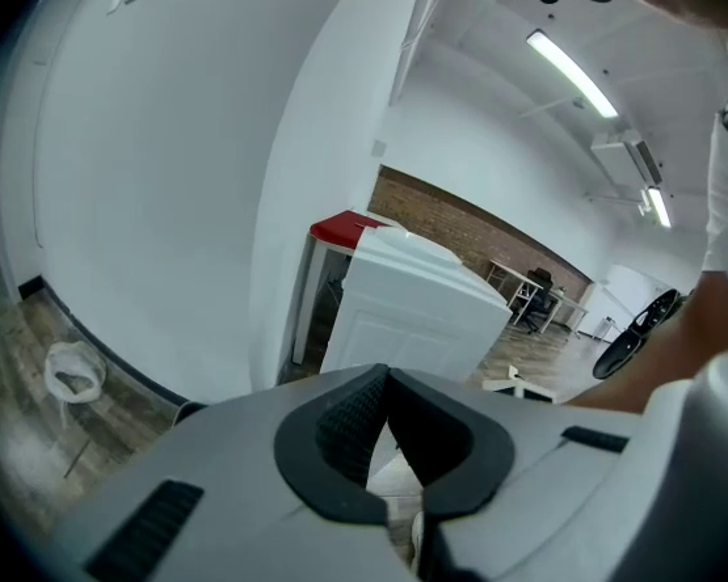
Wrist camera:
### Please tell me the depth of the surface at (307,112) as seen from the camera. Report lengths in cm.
It's 31.0 centimetres away.

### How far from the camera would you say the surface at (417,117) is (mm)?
It's about 1977 millimetres away.

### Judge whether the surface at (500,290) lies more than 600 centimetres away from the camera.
no

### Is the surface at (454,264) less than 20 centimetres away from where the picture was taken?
no

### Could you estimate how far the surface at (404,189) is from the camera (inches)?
The surface at (404,189) sits about 99.0 inches away.

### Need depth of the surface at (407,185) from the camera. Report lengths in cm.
Looks like 248.6 centimetres.

